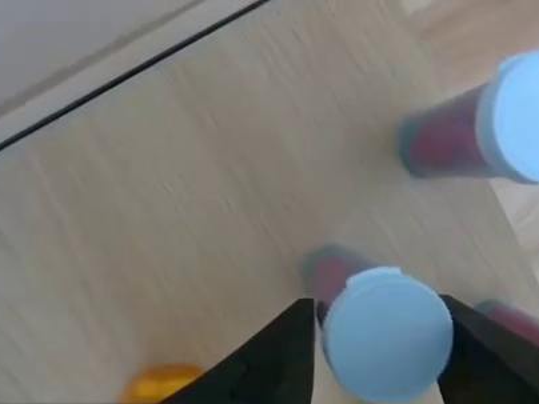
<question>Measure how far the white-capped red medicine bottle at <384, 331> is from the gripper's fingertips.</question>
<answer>27 millimeters</answer>
